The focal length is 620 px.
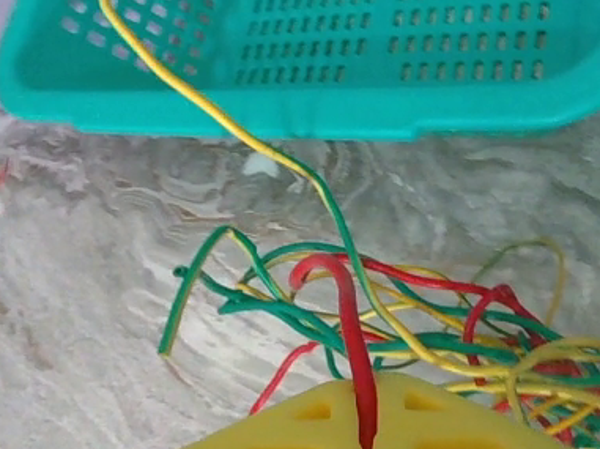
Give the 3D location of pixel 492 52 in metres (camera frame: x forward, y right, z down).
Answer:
(0.272, 0.089, -0.079)

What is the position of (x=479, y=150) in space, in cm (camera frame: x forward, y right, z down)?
(26.8, 8.1, -3.3)

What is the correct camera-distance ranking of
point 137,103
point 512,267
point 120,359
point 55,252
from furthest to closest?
point 55,252 → point 120,359 → point 512,267 → point 137,103

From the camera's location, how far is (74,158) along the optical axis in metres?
0.394

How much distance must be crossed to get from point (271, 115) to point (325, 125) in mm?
20

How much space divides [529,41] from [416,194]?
0.086 metres

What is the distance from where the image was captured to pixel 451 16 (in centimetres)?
29.1

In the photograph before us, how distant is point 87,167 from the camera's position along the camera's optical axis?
38.7cm

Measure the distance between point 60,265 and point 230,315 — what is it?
0.126m

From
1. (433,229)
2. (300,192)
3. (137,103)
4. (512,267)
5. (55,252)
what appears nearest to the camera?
(137,103)

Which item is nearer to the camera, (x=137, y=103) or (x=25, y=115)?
(x=137, y=103)

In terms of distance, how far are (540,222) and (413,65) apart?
99 mm

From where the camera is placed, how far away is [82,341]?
0.351 m

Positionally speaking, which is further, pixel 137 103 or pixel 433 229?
pixel 433 229

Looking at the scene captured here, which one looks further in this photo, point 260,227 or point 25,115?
point 260,227

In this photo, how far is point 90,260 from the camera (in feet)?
1.197

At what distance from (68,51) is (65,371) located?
0.172 meters

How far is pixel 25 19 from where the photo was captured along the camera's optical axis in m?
0.274

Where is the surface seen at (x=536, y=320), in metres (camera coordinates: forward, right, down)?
(0.219, 0.086, 0.035)

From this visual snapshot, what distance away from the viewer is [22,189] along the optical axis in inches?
16.13

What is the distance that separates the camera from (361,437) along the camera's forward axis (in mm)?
75

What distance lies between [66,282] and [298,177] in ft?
0.507

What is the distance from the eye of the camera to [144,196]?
0.358 meters
